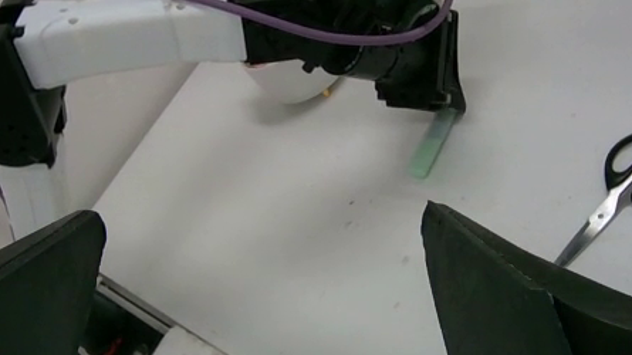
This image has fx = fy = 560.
**Please report the left/right offset of the scissors from the gripper. Answer in centimeters. A rough figure will do.**
About 29 centimeters to the right.

**Tell me whether the jaws would still fall short of the scissors once pushed 12 centimeters along their axis. Return a boolean.**
True

